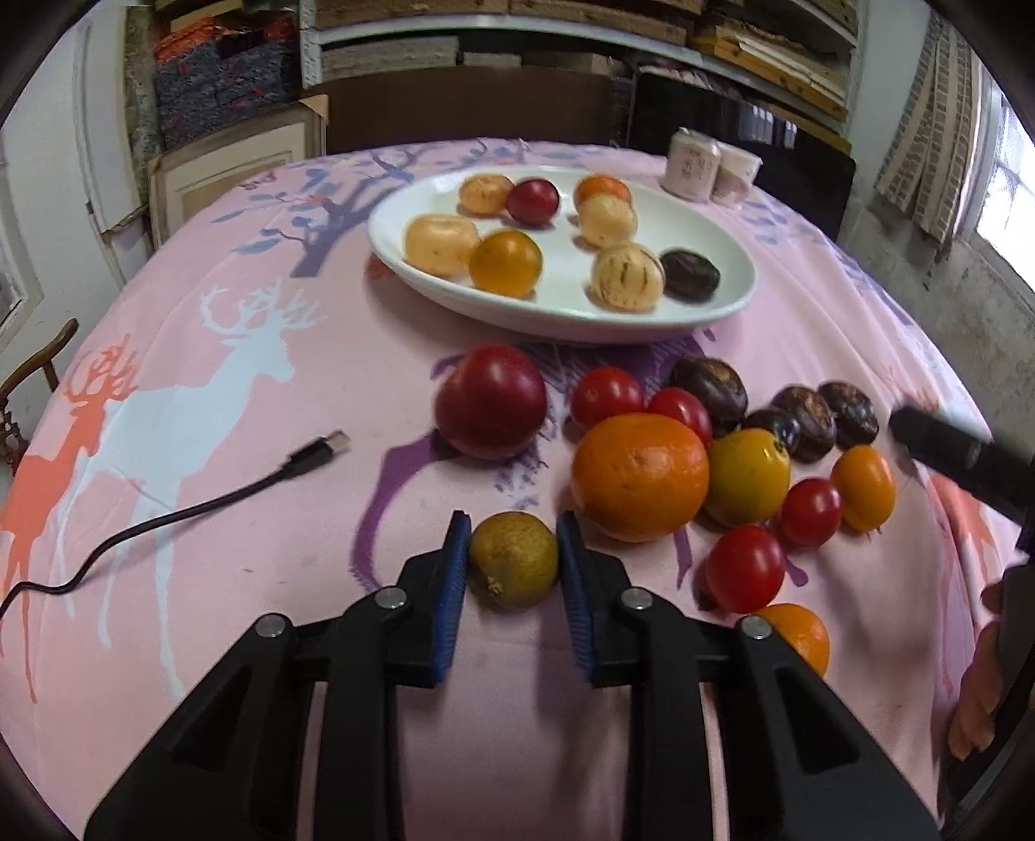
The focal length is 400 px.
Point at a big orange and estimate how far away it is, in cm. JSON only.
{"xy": [638, 468], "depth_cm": 11.0}
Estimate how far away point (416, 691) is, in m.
0.097
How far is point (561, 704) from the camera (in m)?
0.097
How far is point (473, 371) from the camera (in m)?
0.131
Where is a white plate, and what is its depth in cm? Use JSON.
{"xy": [558, 310], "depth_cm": 15.2}
